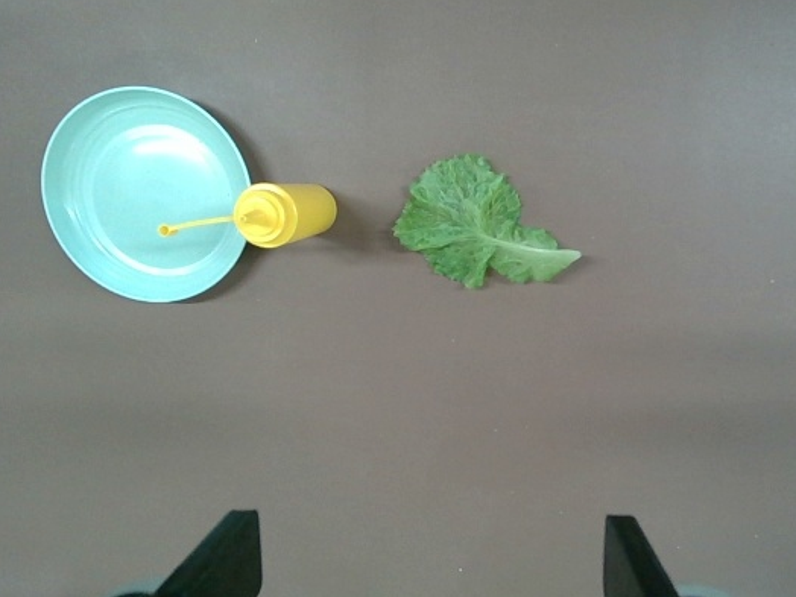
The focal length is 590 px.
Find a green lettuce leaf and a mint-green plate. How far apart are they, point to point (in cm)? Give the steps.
Green lettuce leaf: pixel (461, 216), depth ≈ 55.7 cm
Mint-green plate: pixel (140, 160), depth ≈ 56.1 cm
Difference in the image plane ≈ 31.3 cm
Depth difference = 56.1 - 55.7 = 0.4 cm
Total distance = √(difference in the image plane² + depth difference²) = √(31.3² + 0.4²) = 31.3 cm
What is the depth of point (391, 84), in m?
0.550
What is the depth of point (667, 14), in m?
0.533
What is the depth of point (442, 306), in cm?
59.3
